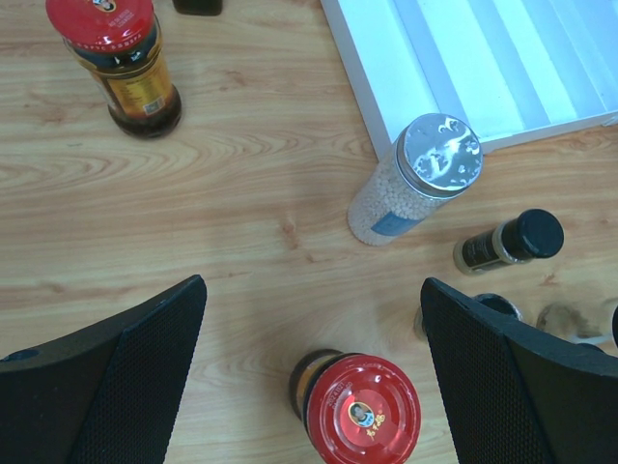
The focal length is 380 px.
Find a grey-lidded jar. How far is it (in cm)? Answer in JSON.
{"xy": [432, 163], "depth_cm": 24.3}
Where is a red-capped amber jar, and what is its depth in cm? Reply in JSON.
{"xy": [112, 36], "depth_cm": 24.7}
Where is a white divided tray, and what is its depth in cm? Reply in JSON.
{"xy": [524, 70], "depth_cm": 43.9}
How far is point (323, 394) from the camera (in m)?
0.209
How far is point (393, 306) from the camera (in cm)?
36.8
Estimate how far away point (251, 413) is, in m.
0.324
